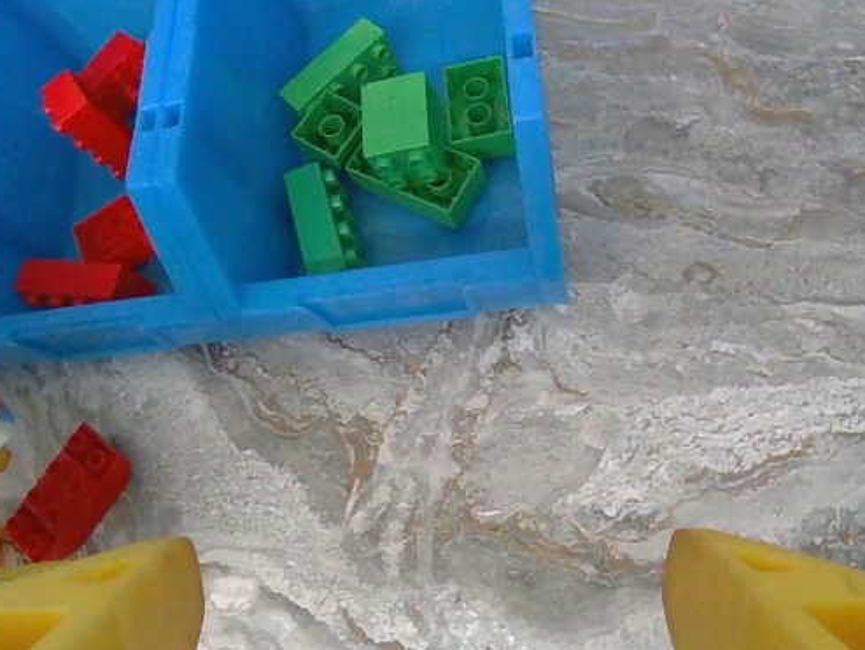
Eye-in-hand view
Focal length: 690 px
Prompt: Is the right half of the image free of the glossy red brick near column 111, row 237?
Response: Yes.

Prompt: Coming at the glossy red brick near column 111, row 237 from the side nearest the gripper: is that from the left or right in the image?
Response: Right.

